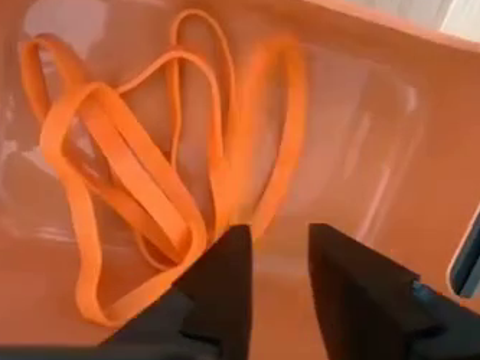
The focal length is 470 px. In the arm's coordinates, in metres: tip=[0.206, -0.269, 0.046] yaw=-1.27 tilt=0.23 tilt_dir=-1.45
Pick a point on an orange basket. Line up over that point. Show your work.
Orange basket: at (199, 120)
Going straight down, the gripper lands at: (236, 180)
Error right in the image ≈ -0.010 m
Error up in the image ≈ 0.018 m
Image right, in the arm's axes = (cos(yaw), sin(yaw)) = (cos(-1.27), sin(-1.27)) = (0.296, -0.955)
Image up, in the arm's axes = (-sin(yaw), cos(yaw)) = (0.955, 0.296)
Move = error right × image right + error up × image up = -0.010 × (0.296, -0.955) + 0.018 × (0.955, 0.296) = (0.014, 0.015) m
Goal = tip + move = (0.206, -0.269) + (0.014, 0.015) = (0.220, -0.254) m
Length of the move = √(0.014² + 0.015²) = 0.021 m
Lined up before the move (within 0.02 m)? 0.021 ≥ 0.02, so no
